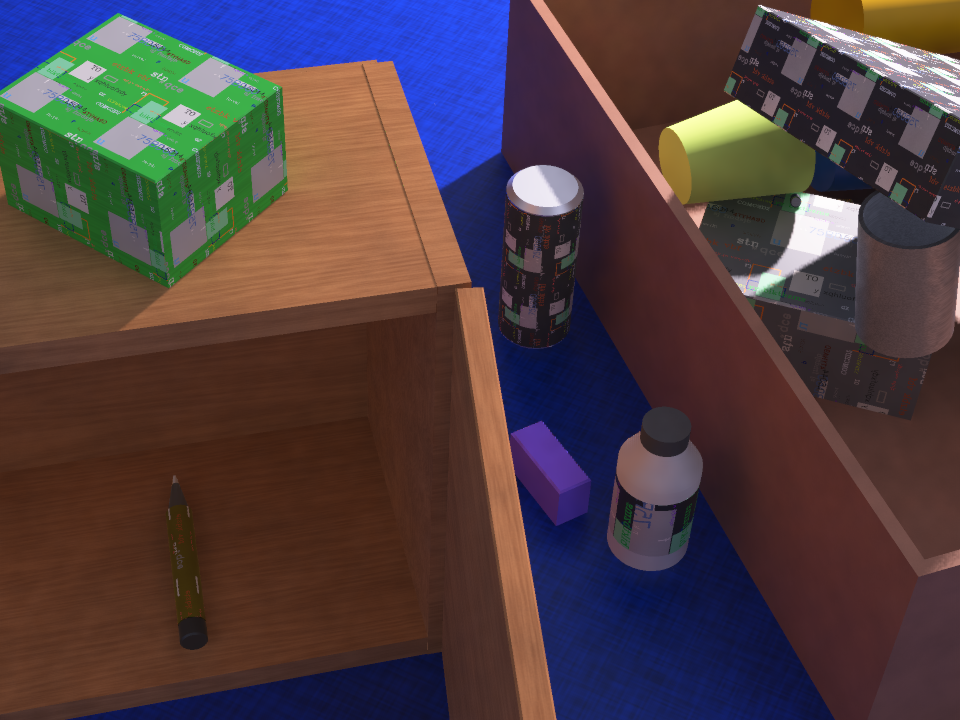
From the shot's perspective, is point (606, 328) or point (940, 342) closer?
point (940, 342)

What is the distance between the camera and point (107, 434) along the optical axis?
1.110m

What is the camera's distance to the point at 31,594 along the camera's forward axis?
1043 mm

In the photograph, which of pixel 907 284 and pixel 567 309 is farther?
pixel 567 309

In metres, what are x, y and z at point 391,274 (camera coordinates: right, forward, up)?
(-0.043, 0.832, 0.042)

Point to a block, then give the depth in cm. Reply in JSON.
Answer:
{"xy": [550, 473], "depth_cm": 110.5}

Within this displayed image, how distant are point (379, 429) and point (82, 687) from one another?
0.819 feet

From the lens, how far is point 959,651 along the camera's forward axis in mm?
960

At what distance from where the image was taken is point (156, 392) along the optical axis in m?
1.094

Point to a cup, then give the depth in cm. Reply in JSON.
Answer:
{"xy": [733, 157], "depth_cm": 118.7}

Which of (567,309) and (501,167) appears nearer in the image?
(567,309)

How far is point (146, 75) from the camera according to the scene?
2.719 ft

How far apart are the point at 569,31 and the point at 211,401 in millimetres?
431

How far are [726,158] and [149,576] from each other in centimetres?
48.5

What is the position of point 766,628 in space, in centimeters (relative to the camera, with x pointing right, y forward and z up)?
(18.0, 106.6, -16.9)

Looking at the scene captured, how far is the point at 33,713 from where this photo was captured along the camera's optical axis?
98.9 cm

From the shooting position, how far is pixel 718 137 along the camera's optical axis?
1188 millimetres

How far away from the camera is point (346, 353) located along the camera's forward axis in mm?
1111

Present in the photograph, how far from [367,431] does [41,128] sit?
0.405 meters
